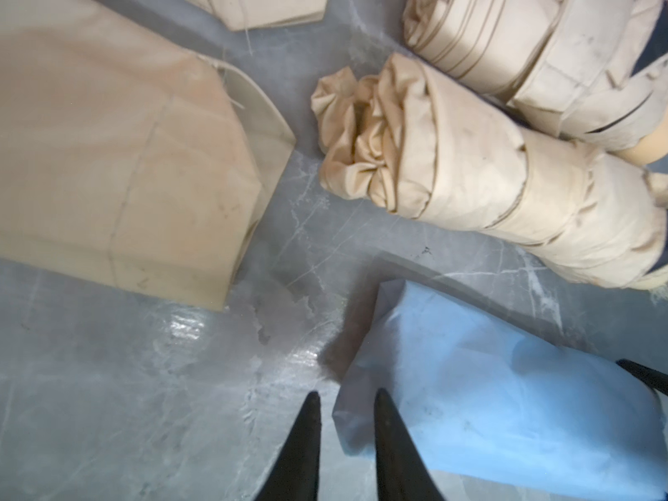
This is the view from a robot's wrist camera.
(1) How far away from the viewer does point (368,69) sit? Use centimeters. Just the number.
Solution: 12.4
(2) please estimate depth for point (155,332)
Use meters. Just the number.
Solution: 0.121
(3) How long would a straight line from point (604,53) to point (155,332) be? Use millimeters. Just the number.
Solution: 206
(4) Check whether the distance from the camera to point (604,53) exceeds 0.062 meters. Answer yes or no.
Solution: yes
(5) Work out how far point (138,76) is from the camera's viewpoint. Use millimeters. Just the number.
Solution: 83
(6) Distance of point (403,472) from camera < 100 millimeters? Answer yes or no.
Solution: yes
